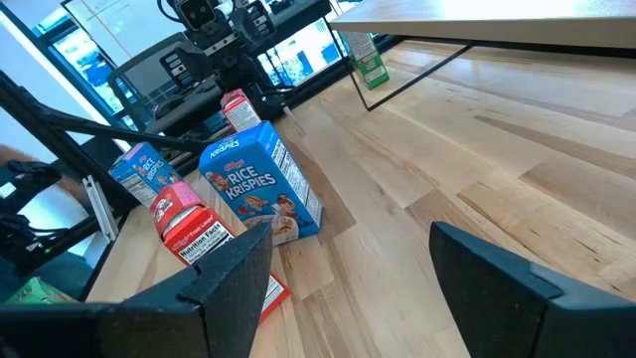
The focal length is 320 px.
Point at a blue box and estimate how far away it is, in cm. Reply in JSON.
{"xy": [248, 167], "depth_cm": 30.4}
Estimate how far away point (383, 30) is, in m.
0.30
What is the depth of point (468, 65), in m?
0.48
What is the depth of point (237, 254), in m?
0.08
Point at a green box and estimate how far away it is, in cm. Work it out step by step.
Location: (359, 41)
Opposite edges: (352, 62), (377, 51)
Size in pixels = √((377 - 352)² + (62 - 51)²) = 27 px
Real size ≈ 4.6 cm
Depth = focal length × real size / size in pixels = 320 × 4.6 / 27 = 54.5 cm
